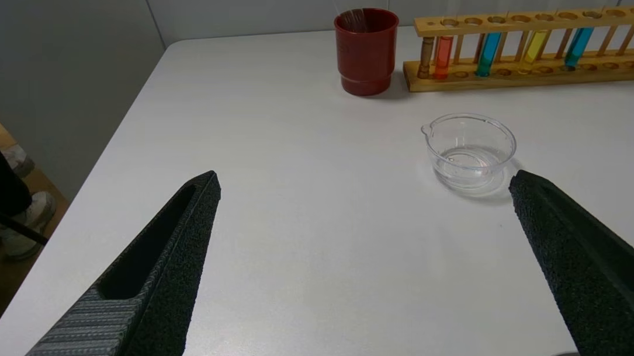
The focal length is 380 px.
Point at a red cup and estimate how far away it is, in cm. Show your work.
Pixel: (366, 48)
Opposite edges: (337, 51), (394, 51)
Size in the image = 394 - 337 = 57 px
Physical size ≈ 7.3 cm
Distance = focal length · physical size / size in the image = 380 · 7.3 / 57 = 48.7 cm
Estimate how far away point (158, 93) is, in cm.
55.3
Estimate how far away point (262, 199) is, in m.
0.389
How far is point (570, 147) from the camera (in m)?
0.421
